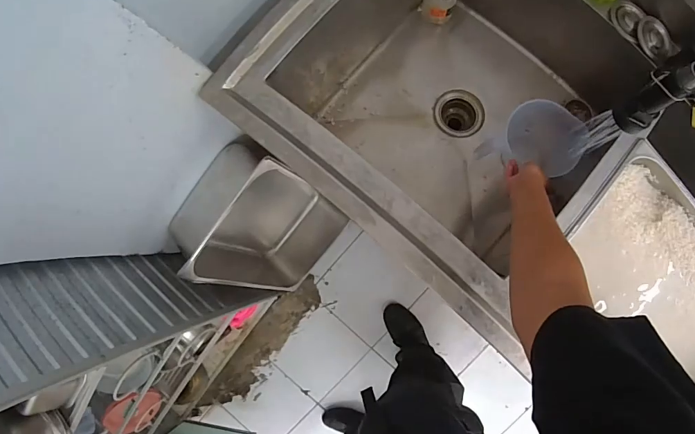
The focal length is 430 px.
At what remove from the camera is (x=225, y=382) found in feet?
4.942

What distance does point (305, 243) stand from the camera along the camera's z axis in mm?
1364

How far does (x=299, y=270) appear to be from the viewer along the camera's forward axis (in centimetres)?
134.9

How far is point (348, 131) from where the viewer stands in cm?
97.4

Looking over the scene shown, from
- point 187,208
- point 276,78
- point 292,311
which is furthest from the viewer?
point 292,311

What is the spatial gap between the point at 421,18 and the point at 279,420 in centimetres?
143.8

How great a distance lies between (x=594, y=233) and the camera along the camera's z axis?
2.208 feet

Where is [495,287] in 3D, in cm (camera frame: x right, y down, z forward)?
(22.7, 10.3, 61.6)

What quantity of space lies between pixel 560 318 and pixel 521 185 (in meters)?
0.336

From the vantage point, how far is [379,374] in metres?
1.450

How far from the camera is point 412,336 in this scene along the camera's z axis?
143.6 centimetres

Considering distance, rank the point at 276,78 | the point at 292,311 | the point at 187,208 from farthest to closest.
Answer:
the point at 292,311 → the point at 187,208 → the point at 276,78

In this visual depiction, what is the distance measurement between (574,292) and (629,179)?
0.388 metres

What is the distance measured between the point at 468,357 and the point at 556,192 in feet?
2.810

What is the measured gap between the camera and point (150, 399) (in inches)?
43.09

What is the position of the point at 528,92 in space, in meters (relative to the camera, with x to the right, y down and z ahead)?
(0.423, -0.311, 0.916)

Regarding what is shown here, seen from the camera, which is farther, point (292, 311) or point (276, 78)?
point (292, 311)

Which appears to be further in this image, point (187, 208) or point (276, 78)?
point (187, 208)

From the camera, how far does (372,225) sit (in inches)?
24.99

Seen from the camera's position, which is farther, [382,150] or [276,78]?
[382,150]

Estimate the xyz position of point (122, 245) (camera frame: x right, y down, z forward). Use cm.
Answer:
(-48.0, 4.5, 81.7)

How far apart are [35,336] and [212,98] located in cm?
47.2

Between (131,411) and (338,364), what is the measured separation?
81.0 centimetres
